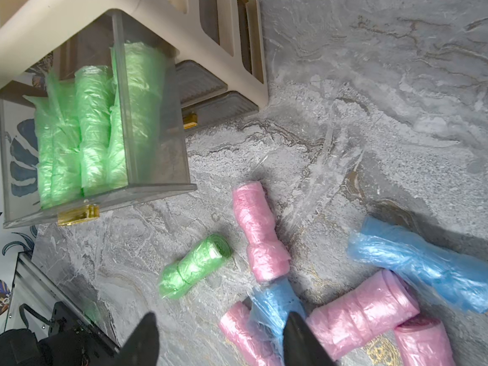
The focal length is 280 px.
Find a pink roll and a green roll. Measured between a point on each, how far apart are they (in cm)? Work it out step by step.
Pink roll: at (367, 311), depth ≈ 24.7 cm
Green roll: at (208, 255), depth ≈ 34.5 cm
Gap across the image ≈ 14.6 cm
Depth gap = 34.5 - 24.7 = 9.8 cm
Total distance = sqrt(gap across the image^2 + depth gap^2) = sqrt(14.6^2 + 9.8^2) = 17.6 cm
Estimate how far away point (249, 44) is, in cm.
32.6
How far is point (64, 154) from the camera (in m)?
0.248
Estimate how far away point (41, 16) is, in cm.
18.0
